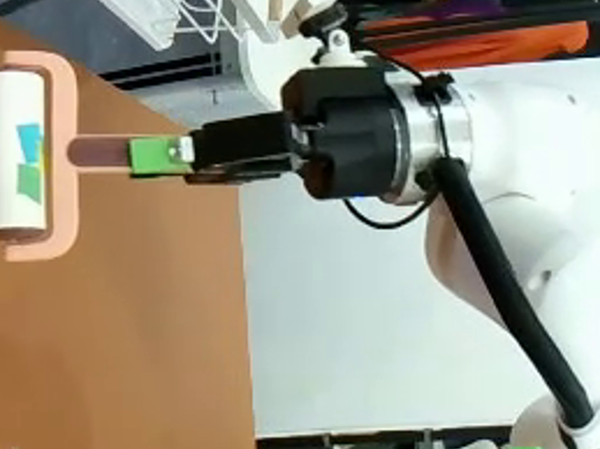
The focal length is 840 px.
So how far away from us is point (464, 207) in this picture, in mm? 545 mm, roughly.
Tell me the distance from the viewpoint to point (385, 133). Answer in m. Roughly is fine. Point (385, 133) sits about 0.55 m away.
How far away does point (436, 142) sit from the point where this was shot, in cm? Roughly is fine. Looks like 56 cm.
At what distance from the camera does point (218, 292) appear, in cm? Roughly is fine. Maybe 114 cm.
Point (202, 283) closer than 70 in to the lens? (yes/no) yes
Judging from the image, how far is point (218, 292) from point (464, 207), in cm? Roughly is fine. About 64 cm, straight-line.
